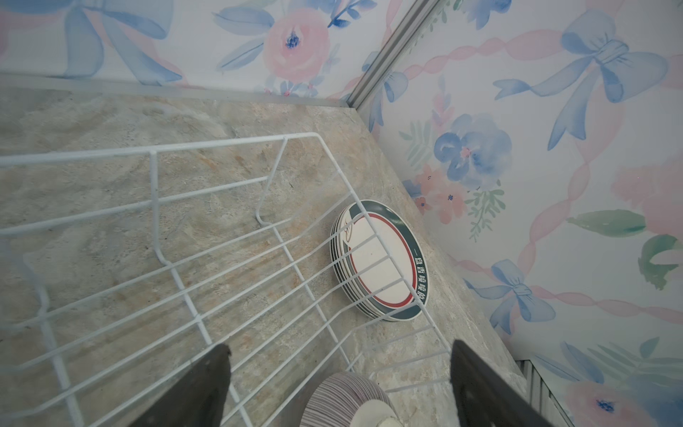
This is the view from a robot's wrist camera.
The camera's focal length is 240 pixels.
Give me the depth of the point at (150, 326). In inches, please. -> 8.1
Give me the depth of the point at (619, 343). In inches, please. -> 17.5
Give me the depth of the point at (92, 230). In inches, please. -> 8.4
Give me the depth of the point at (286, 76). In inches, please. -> 18.2
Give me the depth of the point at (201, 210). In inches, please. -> 10.9
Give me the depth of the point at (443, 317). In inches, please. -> 17.5
